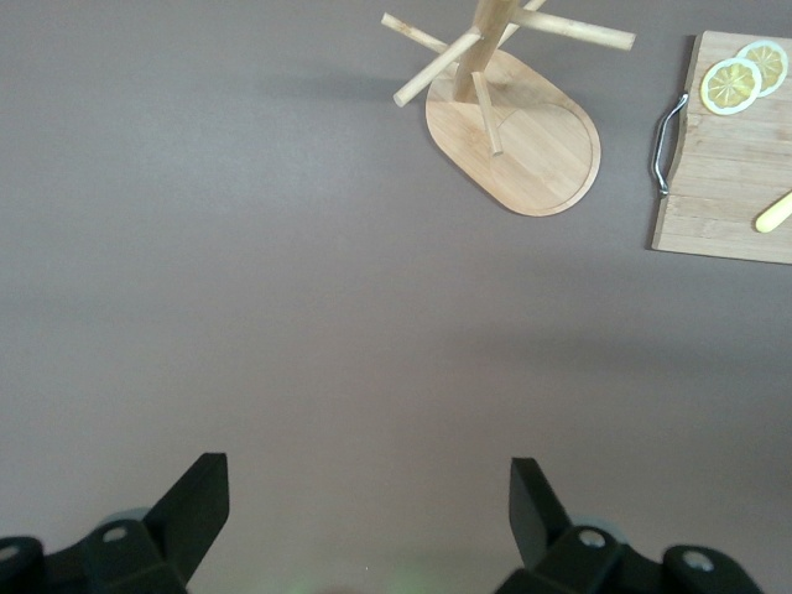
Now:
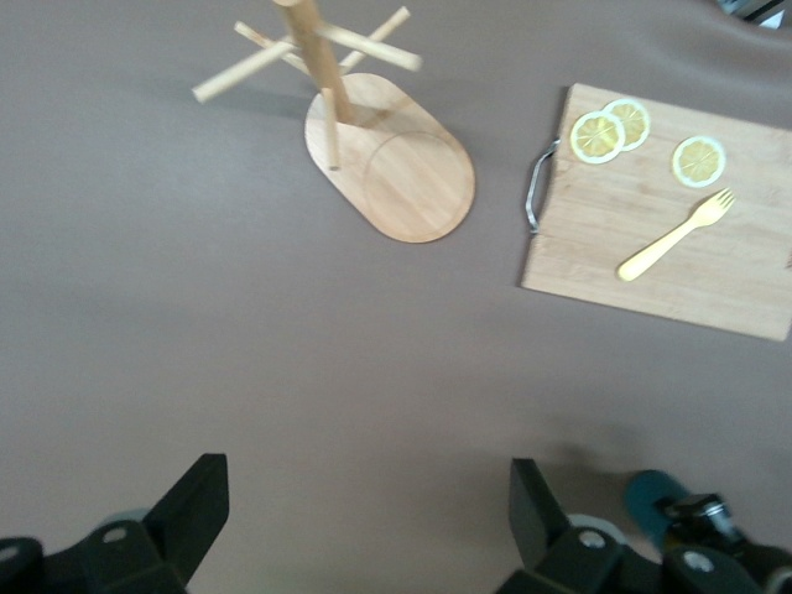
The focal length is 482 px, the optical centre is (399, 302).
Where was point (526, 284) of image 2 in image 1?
[657, 245]
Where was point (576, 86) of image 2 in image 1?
[705, 33]
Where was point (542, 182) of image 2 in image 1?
[670, 140]
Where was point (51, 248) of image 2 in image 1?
[186, 257]
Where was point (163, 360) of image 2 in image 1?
[302, 355]
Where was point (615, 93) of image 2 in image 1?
[749, 36]
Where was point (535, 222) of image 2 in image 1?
[663, 182]
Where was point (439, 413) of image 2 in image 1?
[575, 381]
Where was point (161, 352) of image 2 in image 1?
[299, 347]
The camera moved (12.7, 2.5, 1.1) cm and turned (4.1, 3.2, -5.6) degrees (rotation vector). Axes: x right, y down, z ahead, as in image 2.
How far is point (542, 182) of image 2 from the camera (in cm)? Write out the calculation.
Same point in image 1: (670, 140)
Lens distortion: small
With the camera's turn undone = (670, 140) rotated by (-4.1, -3.2, 5.6) degrees = (643, 206)
Disparity in x = 643 - 542 = 101 px
Pixels from centre = 643 - 399 = 244 px
Depth = (focal length * move right - pixels from centre * move ahead) / disparity = (482 * 12.7 - 244 * 1.1) / 101 = (6121.4 - 268.4) / 101 = 5853 / 101 = 58.0 cm
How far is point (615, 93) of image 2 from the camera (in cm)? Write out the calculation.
Same point in image 1: (749, 36)
Lens distortion: small
With the camera's turn undone = (749, 36) rotated by (-4.1, -3.2, 5.6) degrees = (720, 119)
Disparity in x = 720 - 615 = 105 px
Pixels from centre = 720 - 399 = 321 px
Depth = (focal length * move right - pixels from centre * move ahead) / disparity = (482 * 12.7 - 321 * 1.1) / 105 = (6121.4 - 353.1) / 105 = 5768.3 / 105 = 54.9 cm
